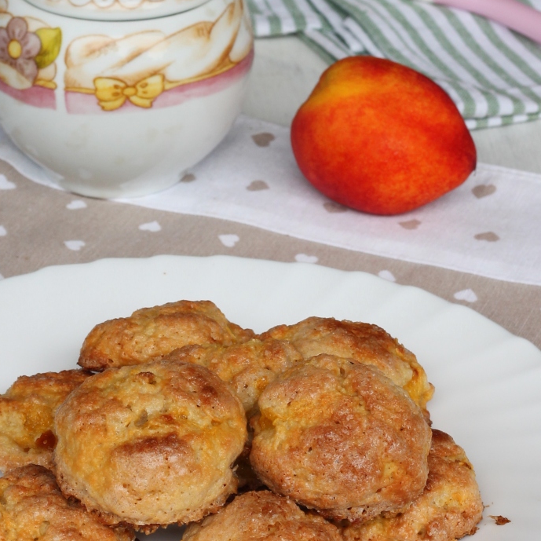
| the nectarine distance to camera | 65 cm |
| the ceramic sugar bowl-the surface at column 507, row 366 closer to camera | The surface at column 507, row 366 |
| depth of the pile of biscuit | 47 cm |
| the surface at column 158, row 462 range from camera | 47 cm |
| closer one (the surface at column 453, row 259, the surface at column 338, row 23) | The surface at column 453, row 259 |
